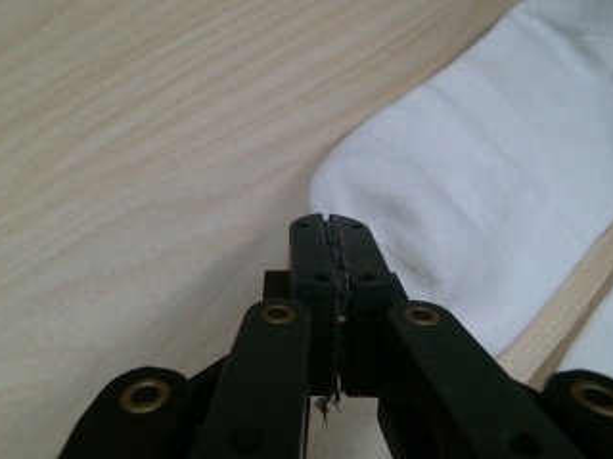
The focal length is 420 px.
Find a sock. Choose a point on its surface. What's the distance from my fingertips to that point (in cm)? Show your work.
Where the fingertips would meet: pixel (326, 257), depth ≈ 11.4 cm
Sock: pixel (489, 173), depth ≈ 13.8 cm
Forward = object depth − fingertip depth = 13.8 − 11.4 = 2.4 cm
Right of the fingertips ≈ 5.6 cm
Down from the fingertips ≈ -2.6 cm
Total distance = √(forward² + right² + down²) = √(2.4² + 5.6² + (-2.6)²) = 6.6 cm
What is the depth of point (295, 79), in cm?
15.6
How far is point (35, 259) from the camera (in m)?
0.12
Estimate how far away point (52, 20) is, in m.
0.15
